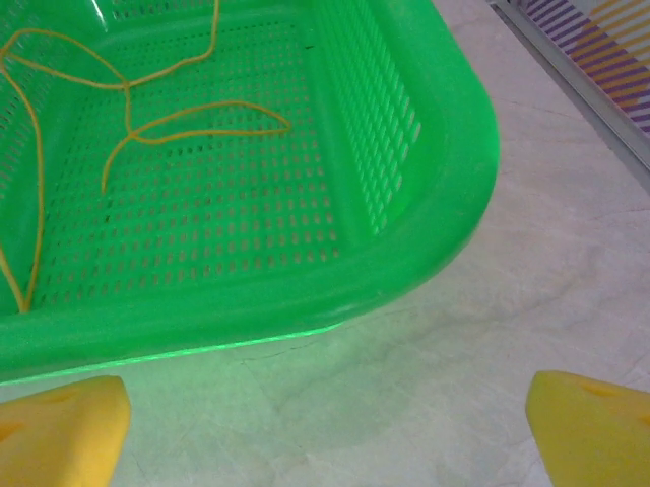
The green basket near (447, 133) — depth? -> 11.3 cm
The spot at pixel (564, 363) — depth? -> 16.8 cm
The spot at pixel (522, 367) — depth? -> 16.9 cm
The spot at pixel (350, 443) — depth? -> 15.8 cm
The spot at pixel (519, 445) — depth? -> 15.2 cm
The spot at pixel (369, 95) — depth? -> 19.1 cm
